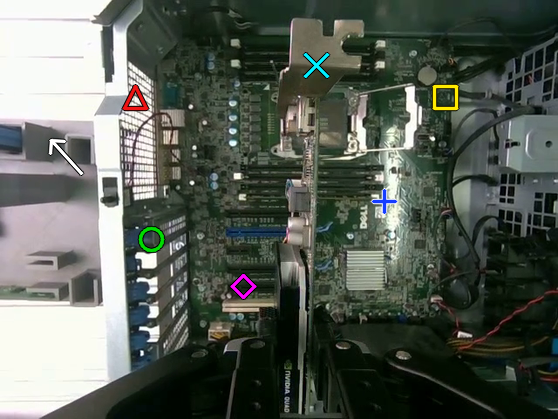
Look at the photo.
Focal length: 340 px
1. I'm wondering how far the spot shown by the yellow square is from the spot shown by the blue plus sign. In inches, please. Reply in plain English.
The estimated distance from the spot shown by the yellow square to the spot shown by the blue plus sign is 5.1in.
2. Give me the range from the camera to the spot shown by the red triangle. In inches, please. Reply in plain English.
The z-distance from the camera to the spot shown by the red triangle is 10.9in.
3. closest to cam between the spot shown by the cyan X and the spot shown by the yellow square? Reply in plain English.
Measured from the camera, the closer of the spot shown by the cyan X and the spot shown by the yellow square is the spot shown by the cyan X.
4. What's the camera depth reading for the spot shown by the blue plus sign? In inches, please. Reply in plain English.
The range from the camera to the spot shown by the blue plus sign is 14.8in.
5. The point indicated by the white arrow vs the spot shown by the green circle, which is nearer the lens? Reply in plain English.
Weighing the point indicated by the white arrow against the spot shown by the green circle for camera distance, the nearer is the spot shown by the green circle.
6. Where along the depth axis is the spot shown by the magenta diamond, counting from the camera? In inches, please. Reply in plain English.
From where the picture was taken, the spot shown by the magenta diamond is about 15.1in away.
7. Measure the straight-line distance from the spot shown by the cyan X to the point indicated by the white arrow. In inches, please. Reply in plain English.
Between the spot shown by the cyan X and the point indicated by the white arrow, the distance is 15.0in.
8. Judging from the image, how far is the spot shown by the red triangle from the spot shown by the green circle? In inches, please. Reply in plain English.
Taking depth into account, the spot shown by the red triangle and the spot shown by the green circle are 4.6in apart.
